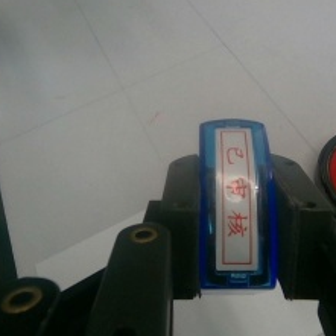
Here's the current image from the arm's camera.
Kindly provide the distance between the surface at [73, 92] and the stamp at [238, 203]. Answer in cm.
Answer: 22.2cm
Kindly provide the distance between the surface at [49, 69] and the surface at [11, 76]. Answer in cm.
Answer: 3.3cm
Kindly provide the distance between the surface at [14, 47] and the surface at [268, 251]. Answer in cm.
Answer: 31.1cm
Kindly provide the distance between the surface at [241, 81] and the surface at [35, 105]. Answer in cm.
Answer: 16.3cm
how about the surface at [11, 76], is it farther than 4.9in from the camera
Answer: yes
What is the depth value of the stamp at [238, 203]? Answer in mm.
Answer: 86mm
